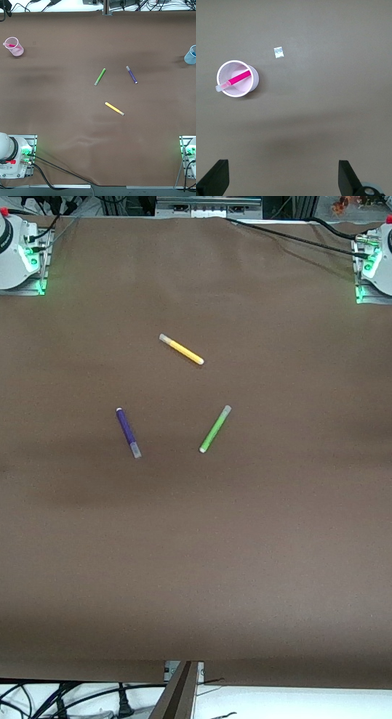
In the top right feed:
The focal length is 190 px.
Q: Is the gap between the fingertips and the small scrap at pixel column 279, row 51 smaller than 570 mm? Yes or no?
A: Yes.
